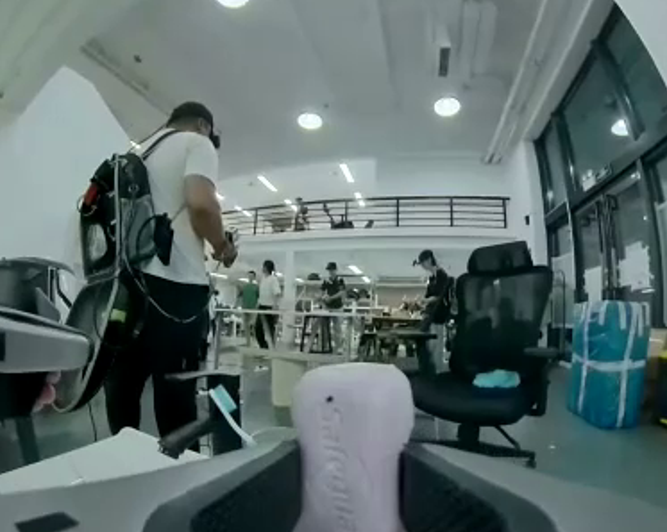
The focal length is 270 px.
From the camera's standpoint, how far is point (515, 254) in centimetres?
118.0

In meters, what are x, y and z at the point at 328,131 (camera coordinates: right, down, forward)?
(-0.154, -3.050, 5.926)

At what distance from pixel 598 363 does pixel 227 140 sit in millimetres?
7730

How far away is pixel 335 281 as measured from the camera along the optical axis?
4.888 m

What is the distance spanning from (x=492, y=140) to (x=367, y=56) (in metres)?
2.928

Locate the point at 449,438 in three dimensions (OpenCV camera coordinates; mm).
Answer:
(671, 996, 1286)

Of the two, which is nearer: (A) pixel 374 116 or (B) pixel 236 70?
(B) pixel 236 70

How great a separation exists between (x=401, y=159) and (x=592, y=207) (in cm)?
406.4

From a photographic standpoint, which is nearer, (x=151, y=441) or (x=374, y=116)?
(x=151, y=441)

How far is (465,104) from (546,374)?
5.492m

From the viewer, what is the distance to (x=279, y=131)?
6.060 meters

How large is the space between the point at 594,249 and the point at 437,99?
3813 millimetres

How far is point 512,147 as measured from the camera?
15.529ft

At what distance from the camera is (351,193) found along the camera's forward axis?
6525 millimetres

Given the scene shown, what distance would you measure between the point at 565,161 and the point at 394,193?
11.196 ft

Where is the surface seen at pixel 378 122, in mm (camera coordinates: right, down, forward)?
(896, -3092, 5497)

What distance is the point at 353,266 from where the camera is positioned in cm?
650.6

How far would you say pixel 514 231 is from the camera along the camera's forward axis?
15.999 feet

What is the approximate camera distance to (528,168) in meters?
4.229

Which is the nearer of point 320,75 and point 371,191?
point 320,75

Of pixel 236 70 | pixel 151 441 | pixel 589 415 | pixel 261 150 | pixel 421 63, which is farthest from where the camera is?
pixel 261 150

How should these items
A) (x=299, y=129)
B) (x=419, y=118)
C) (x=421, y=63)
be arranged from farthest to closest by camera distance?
(x=299, y=129)
(x=419, y=118)
(x=421, y=63)

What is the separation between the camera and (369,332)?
1.397 m
